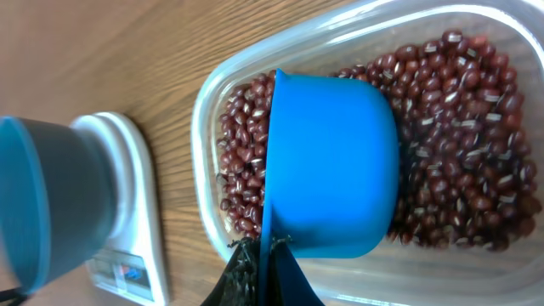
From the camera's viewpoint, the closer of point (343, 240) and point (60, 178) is point (343, 240).
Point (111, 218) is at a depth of 10.8 inches.
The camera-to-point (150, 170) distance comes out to 11.6 inches.
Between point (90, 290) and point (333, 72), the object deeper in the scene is point (90, 290).
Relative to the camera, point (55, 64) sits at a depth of 17.5 inches.
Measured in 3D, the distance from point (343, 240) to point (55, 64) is 21.2 inches.
